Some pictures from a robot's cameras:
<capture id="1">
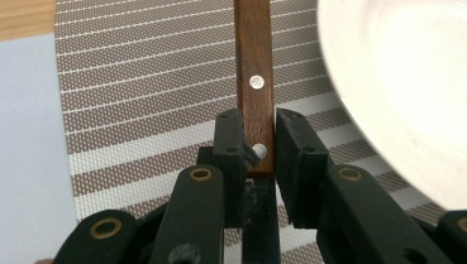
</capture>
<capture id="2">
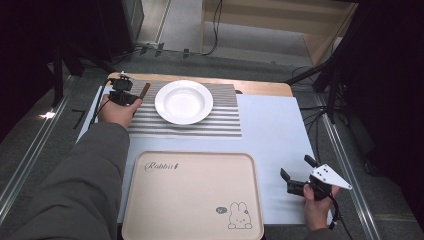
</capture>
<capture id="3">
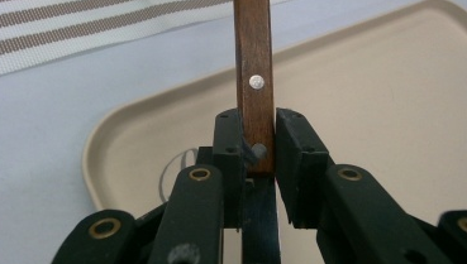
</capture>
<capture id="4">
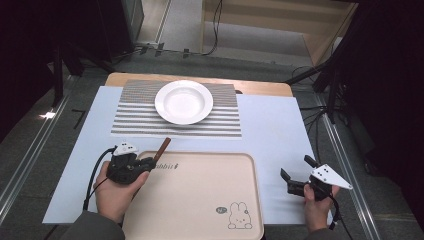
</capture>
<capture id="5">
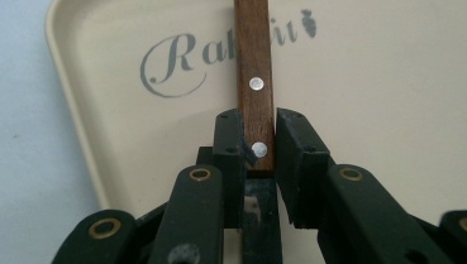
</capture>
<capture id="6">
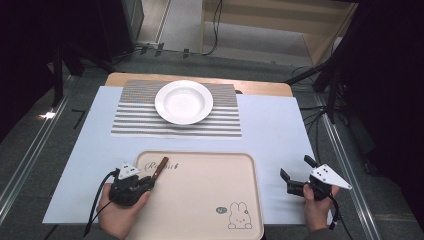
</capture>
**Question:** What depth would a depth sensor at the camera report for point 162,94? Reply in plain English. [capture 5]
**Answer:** Approximately 120 mm.

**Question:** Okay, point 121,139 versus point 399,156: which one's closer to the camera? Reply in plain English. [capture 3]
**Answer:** Point 121,139, by the look of it.

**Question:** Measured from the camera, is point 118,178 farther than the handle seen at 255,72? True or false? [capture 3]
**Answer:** True.

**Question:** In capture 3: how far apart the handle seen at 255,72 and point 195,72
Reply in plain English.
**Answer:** Estimated: 96 mm.

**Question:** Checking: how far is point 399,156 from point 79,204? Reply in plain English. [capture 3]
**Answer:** Around 206 mm, point to point.

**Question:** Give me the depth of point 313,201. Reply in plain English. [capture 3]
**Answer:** 79 mm or so.

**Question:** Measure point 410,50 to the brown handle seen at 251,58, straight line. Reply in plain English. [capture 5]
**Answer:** The distance is about 117 mm.

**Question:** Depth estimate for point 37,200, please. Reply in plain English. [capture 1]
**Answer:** I'd estimate 140 mm.

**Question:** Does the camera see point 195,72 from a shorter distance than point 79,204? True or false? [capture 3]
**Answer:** False.

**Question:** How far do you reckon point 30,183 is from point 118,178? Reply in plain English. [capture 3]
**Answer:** 42 mm or so.

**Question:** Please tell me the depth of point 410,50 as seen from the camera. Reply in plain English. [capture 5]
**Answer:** Around 163 mm.

